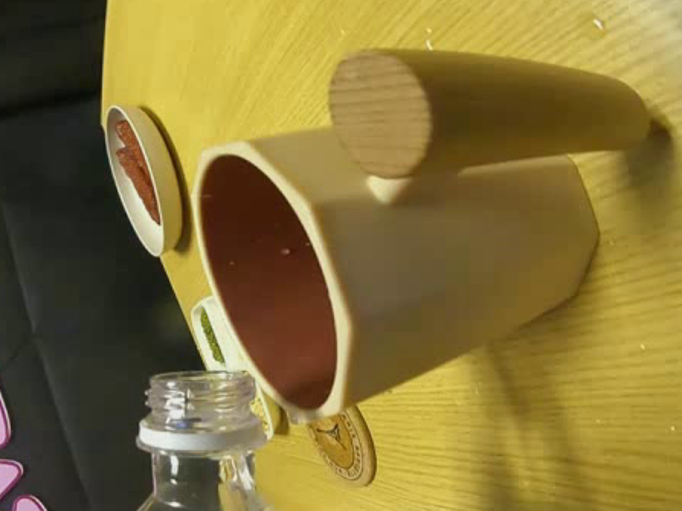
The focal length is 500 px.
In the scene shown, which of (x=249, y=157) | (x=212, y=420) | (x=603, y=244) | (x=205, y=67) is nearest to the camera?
(x=212, y=420)

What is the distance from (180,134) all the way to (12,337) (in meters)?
0.480

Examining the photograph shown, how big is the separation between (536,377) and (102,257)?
2.450 feet

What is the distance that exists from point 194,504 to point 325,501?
409mm

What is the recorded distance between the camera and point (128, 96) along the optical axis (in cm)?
58.4

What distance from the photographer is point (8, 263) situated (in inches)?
27.82

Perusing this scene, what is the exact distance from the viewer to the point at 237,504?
10.2cm

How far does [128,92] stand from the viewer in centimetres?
57.3

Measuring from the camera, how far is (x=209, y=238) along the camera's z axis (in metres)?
0.191

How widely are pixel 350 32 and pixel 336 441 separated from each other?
1.097ft

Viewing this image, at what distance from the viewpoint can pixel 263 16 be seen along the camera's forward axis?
27.7cm

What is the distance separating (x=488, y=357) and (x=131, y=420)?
616mm

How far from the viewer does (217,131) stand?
39.6cm

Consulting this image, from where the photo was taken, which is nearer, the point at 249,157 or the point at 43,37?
the point at 249,157

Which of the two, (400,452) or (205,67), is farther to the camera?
(205,67)

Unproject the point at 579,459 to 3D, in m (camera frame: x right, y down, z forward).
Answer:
(0.106, 0.087, 0.179)

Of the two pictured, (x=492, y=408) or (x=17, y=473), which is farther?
(x=17, y=473)

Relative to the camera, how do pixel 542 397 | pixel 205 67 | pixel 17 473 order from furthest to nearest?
pixel 17 473
pixel 205 67
pixel 542 397

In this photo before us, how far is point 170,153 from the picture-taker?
507 mm

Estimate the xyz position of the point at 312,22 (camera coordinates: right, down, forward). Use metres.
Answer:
(-0.005, -0.148, 0.245)

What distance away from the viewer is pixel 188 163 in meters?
0.476

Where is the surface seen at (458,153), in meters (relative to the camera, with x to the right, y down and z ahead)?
(0.024, -0.024, 0.096)
